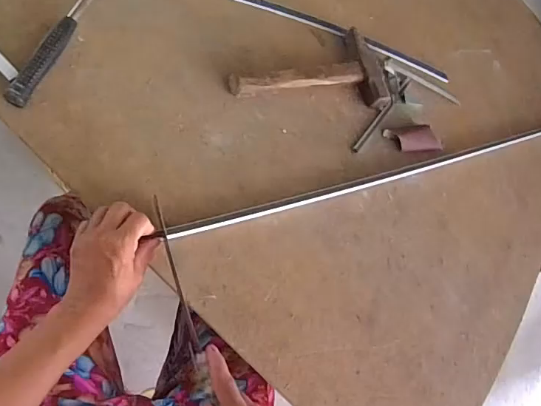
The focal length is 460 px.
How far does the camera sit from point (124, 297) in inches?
16.22

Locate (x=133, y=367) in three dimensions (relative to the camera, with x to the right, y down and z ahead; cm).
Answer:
(-27.2, 34.7, 88.7)

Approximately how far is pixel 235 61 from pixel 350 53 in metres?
0.189

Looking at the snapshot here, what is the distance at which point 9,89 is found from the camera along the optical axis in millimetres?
443

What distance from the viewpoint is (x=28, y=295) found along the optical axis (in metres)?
0.471

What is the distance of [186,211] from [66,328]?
0.623 ft

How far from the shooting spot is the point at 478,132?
74.2cm

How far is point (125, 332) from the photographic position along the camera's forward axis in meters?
0.937

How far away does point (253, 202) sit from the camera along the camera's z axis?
1.783 ft

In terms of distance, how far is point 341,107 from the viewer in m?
0.640

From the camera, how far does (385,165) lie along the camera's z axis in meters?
0.633

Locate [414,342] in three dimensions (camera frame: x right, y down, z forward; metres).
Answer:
(0.203, 0.178, 0.577)

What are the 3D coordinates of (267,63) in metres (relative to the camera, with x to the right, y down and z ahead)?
(0.003, -0.187, 0.607)

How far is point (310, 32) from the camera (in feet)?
2.147
